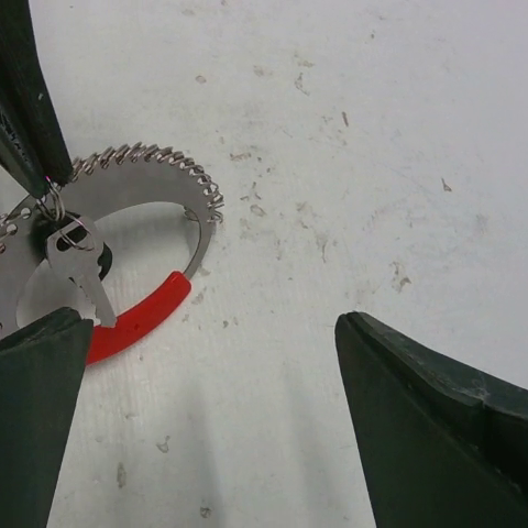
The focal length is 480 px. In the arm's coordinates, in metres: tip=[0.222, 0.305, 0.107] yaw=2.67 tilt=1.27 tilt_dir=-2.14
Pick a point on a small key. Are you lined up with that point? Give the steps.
Small key: at (74, 244)
Where the gripper would land if lowered vertically: (151, 374)
Error right in the image ≈ -0.045 m
Error up in the image ≈ 0.039 m
Image right, in the arm's axes = (cos(yaw), sin(yaw)) = (cos(2.67), sin(2.67)) = (-0.891, 0.454)
Image up, in the arm's axes = (-sin(yaw), cos(yaw)) = (-0.454, -0.891)
Move = error right * image right + error up * image up = -0.045 * (-0.891, 0.454) + 0.039 * (-0.454, -0.891) = (0.022, -0.055) m
Goal = tip + move = (0.222, 0.305) + (0.022, -0.055) = (0.244, 0.250) m
Length of the move = sqrt(0.022^2 + (-0.055)^2) = 0.059 m
Lined up (within 0.02 m)? 0.059 >= 0.02, so no
